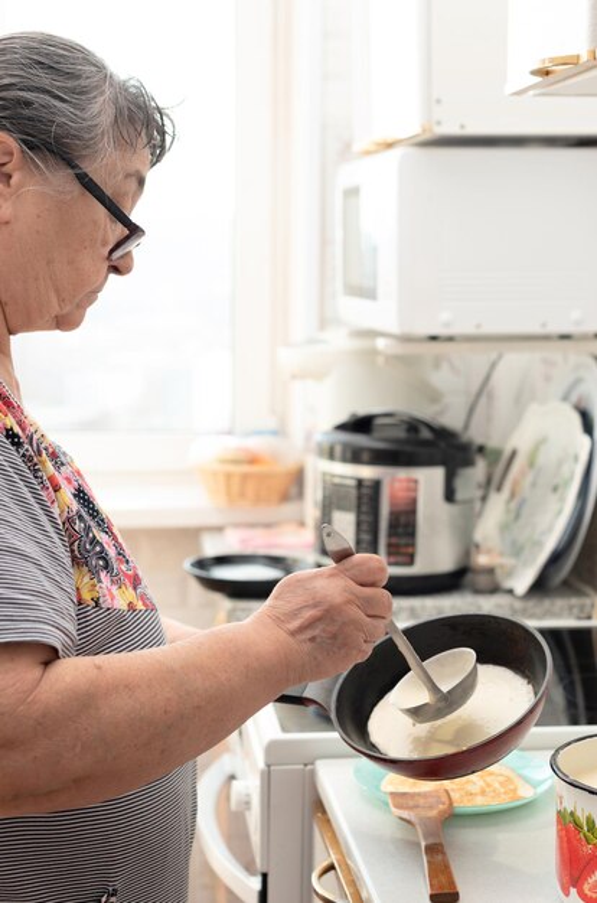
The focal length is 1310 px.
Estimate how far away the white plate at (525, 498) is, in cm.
226.4
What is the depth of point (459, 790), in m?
1.333
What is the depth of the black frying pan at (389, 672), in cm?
140.6
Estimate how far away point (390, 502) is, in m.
2.242
